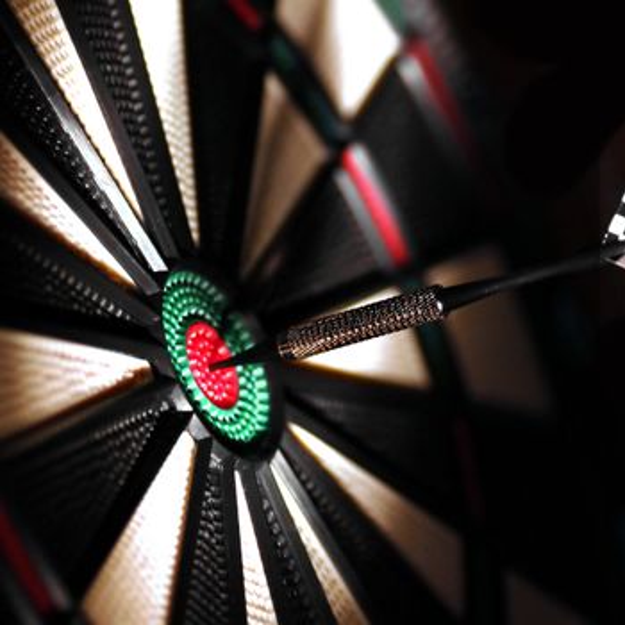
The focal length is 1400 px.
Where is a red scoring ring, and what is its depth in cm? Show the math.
Location: (204, 358)
Edge pixels: (195, 324), (227, 408)
Apparent span = sqrt((227 - 195)^2 + (408 - 324)^2) = 90 px
True span ≈ 1.4 cm
Depth = focal length * true span / apparent span = 1400 * 1.4 / 90 = 21.8 cm
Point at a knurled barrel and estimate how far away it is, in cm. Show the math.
Location: (361, 324)
Edge pixels: (277, 349), (440, 300)
Apparent span = sqrt((440 - 277)^2 + (349 - 300)^2) = 170 px
True span ≈ 2.5 cm
Depth = focal length * true span / apparent span = 1400 * 2.5 / 170 = 20.6 cm
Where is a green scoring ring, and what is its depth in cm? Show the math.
Location: (238, 338)
Edge pixels: (175, 272), (254, 441)
Apparent span = sqrt((254 - 175)^2 + (441 - 272)^2) = 187 px
True span ≈ 2.9 cm
Depth = focal length * true span / apparent span = 1400 * 2.9 / 187 = 21.7 cm
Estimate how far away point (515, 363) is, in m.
0.260
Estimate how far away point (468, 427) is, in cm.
25.7
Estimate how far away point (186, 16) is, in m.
0.224
